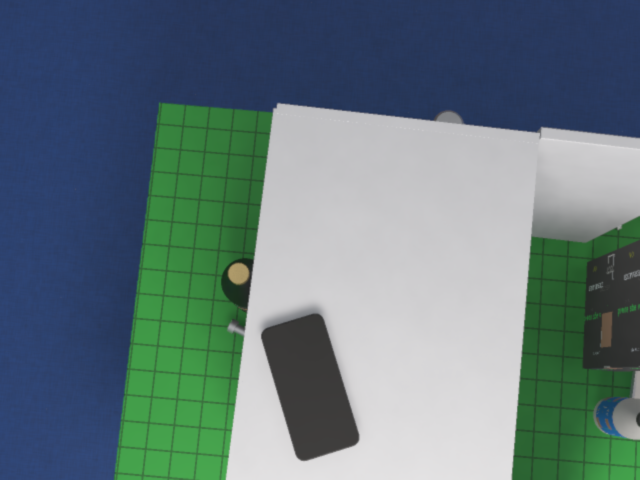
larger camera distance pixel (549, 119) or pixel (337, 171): pixel (549, 119)
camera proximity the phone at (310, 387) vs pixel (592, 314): the phone at (310, 387)
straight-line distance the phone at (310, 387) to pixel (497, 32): 1.67 meters
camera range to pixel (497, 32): 2.39 meters
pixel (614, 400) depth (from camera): 1.51 meters
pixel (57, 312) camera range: 2.27 meters
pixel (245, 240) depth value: 1.62 meters
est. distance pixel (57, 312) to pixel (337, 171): 1.47 meters
